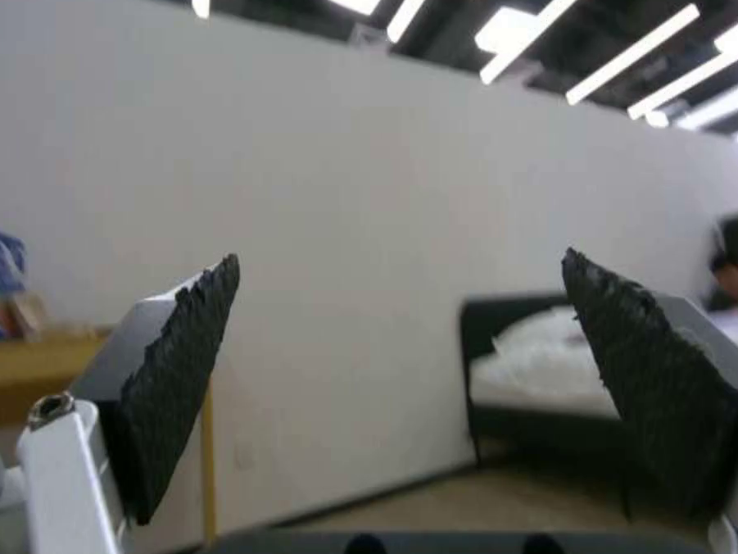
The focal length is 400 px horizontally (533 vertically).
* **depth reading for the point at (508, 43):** 16.1 ft
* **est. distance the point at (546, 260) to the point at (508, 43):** 9.5 ft
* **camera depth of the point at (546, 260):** 9.5 ft
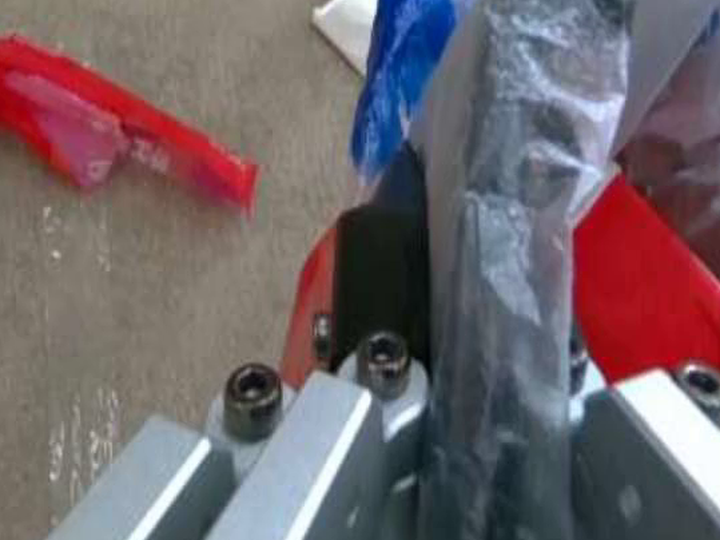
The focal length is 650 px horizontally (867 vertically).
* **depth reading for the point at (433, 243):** 0.4 ft
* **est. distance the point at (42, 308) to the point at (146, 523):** 1.3 ft
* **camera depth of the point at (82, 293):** 1.4 ft
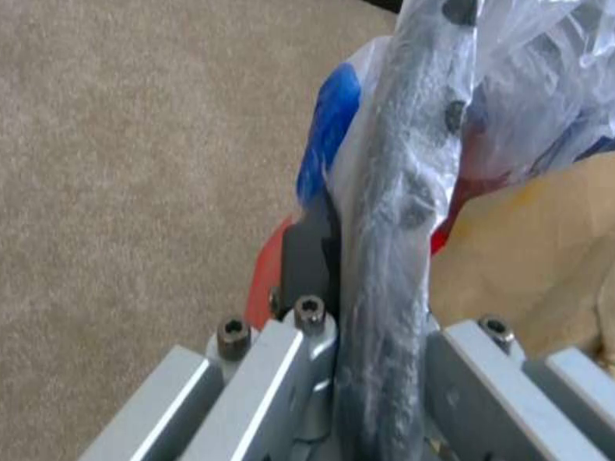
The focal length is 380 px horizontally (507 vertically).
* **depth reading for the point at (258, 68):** 2.4 ft
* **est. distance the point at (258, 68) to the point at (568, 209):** 2.1 ft
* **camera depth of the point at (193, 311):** 1.6 ft
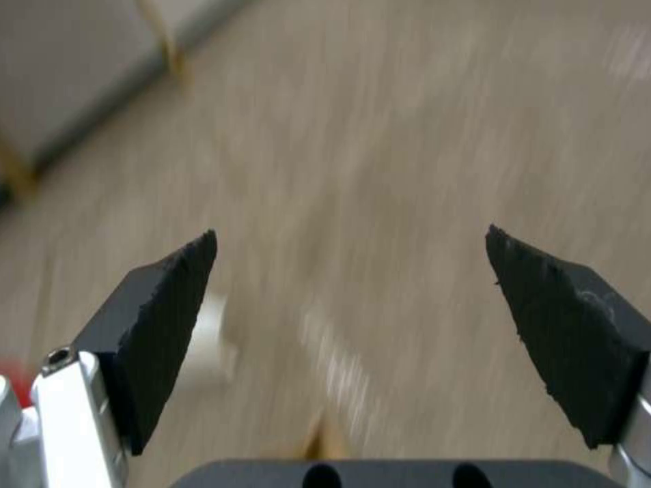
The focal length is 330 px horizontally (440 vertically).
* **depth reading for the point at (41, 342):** 2.4 ft
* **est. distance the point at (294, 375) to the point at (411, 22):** 2.3 ft
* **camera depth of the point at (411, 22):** 2.6 ft
